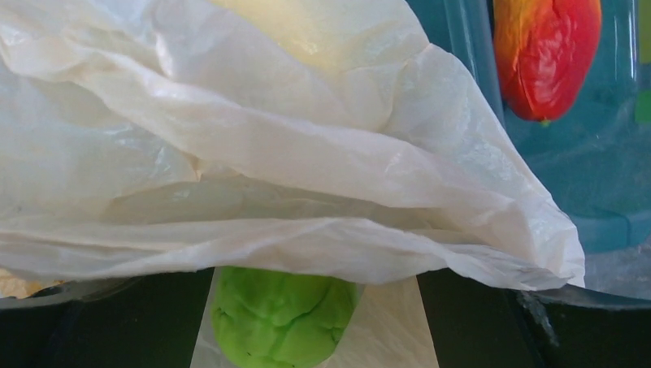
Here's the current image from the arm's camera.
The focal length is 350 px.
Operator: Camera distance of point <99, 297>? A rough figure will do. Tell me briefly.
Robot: In this image, the depth of point <99, 297> is roughly 7 cm.
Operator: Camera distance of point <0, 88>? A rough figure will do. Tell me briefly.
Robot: In this image, the depth of point <0, 88> is roughly 12 cm.
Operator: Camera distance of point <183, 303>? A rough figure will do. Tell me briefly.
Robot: In this image, the depth of point <183, 303> is roughly 11 cm.
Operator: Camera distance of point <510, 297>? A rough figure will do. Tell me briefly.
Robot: In this image, the depth of point <510, 297> is roughly 8 cm.
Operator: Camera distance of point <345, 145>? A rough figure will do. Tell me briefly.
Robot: In this image, the depth of point <345, 145> is roughly 11 cm.
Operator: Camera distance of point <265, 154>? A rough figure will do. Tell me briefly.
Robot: In this image, the depth of point <265, 154> is roughly 11 cm.
